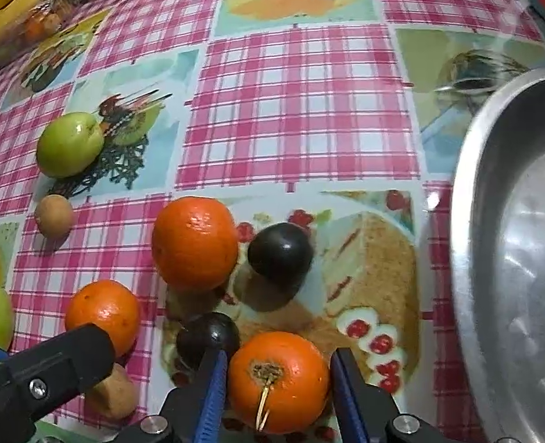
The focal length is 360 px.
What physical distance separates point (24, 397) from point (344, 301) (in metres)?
0.119

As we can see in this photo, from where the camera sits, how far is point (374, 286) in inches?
5.52

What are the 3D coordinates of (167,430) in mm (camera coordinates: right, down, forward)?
(-25, 47, 69)

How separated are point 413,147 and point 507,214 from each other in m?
0.056

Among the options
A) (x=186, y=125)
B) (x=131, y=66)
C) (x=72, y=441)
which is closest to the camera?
(x=72, y=441)

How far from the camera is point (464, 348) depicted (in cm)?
9.5

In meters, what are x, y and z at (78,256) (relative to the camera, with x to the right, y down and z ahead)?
(-0.110, 0.017, 0.179)

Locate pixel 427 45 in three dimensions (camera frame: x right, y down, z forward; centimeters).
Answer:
(9.5, -11.3, 18.9)

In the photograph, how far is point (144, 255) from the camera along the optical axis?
0.556ft

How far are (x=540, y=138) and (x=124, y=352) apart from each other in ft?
0.736

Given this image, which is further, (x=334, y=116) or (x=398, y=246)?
(x=334, y=116)

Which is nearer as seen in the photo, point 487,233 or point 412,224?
point 487,233

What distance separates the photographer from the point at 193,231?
12.9 cm

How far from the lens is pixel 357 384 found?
0.091m

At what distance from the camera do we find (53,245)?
18.8 cm

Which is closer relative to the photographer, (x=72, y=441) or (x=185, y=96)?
(x=72, y=441)

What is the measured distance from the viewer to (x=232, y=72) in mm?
208

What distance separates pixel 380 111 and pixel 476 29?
0.374 ft

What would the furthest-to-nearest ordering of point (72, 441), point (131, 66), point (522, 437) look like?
point (131, 66)
point (72, 441)
point (522, 437)

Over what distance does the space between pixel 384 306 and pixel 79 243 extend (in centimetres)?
16.4

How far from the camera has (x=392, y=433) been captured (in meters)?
0.067

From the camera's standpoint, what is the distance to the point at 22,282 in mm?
184

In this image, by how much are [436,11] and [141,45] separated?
0.221 m
